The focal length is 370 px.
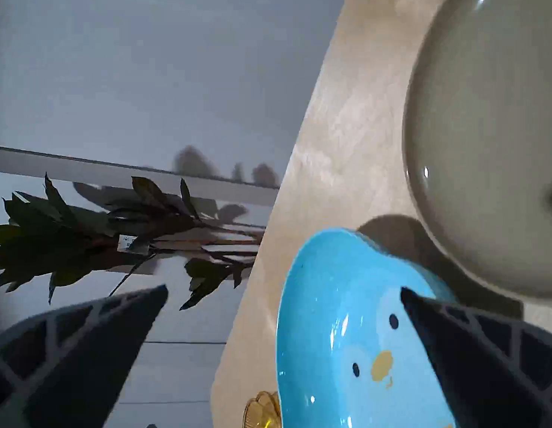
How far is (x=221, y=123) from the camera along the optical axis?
1655 millimetres

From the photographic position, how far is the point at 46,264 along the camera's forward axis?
51.44 inches

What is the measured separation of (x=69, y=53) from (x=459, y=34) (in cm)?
156.6

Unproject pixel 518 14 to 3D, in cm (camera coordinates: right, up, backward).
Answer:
(14.3, 11.6, -18.6)

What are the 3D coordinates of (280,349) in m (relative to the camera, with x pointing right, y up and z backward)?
(0.005, -0.133, -0.356)

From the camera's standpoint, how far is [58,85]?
1.408 metres

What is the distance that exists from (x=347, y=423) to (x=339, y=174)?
0.770 ft

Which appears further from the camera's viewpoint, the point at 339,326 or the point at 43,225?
the point at 43,225

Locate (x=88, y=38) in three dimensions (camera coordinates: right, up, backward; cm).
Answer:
(-74.3, 68.8, -133.3)

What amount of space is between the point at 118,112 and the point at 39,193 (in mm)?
476

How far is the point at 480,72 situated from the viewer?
21.0 centimetres

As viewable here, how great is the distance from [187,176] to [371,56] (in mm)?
1509

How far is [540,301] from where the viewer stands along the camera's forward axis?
14.5 centimetres

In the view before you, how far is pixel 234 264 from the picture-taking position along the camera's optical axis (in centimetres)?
164.9

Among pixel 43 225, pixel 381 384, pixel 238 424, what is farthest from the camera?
pixel 43 225

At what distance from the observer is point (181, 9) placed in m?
1.346

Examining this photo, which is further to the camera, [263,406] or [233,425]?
[233,425]

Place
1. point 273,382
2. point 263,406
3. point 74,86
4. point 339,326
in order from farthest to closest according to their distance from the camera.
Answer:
point 74,86, point 273,382, point 263,406, point 339,326

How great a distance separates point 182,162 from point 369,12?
1488 millimetres

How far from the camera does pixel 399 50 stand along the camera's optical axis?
0.971 ft

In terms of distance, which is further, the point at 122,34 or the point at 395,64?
the point at 122,34

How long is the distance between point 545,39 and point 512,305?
14.6 centimetres

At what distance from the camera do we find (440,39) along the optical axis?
22.1 centimetres
